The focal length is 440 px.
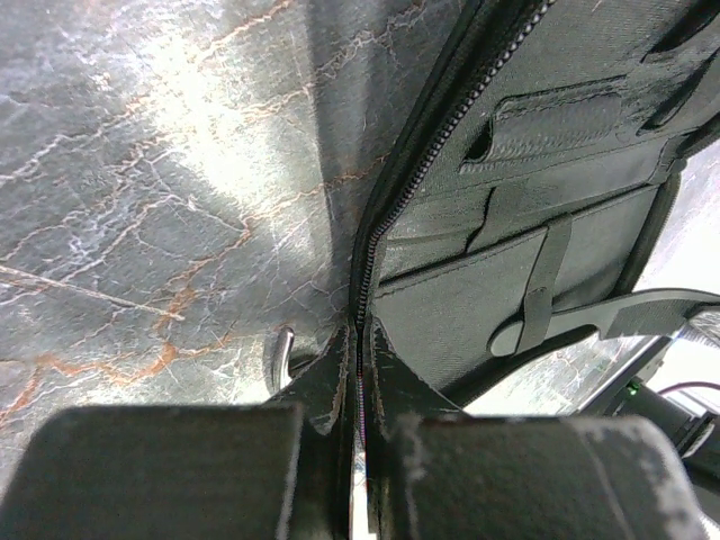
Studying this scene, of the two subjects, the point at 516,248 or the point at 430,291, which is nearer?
the point at 430,291

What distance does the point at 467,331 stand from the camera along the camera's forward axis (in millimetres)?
198

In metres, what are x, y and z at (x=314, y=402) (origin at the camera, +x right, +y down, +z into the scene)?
(-0.009, 0.024, 0.080)

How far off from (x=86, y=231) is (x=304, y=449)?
0.247 ft

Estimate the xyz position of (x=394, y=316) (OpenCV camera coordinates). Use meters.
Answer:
(0.010, 0.016, 0.159)

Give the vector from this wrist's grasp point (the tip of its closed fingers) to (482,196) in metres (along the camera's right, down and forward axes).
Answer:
(0.041, -0.044, 0.001)

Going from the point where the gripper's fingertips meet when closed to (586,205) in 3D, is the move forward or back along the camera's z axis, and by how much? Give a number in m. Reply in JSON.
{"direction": "forward", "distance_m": 0.059}

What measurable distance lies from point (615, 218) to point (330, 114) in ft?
0.63

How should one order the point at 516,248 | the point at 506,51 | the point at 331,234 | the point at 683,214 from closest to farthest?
the point at 506,51 → the point at 331,234 → the point at 516,248 → the point at 683,214

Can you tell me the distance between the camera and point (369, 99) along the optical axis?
11.4 cm

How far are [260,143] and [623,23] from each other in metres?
0.11

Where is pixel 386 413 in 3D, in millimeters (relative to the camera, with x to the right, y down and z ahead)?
(3, 23, 73)

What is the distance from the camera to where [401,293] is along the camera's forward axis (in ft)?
0.51

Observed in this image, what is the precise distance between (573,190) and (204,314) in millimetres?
159

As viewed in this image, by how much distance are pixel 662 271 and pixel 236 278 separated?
382 mm

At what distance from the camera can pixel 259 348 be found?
13.3 cm

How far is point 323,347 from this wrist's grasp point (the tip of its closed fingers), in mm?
15

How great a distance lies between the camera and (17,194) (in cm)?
7.9

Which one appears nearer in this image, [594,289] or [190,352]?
[190,352]

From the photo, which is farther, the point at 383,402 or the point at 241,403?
the point at 241,403

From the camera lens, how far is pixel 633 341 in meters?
0.43

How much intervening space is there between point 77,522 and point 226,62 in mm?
85

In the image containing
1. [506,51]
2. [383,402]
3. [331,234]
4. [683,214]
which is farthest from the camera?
[683,214]

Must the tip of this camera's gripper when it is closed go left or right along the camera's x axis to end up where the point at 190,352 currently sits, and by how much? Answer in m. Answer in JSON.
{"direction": "left", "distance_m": 0.046}

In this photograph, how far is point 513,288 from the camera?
20.3 cm

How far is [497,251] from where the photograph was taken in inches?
7.01

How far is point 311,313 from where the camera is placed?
140 mm
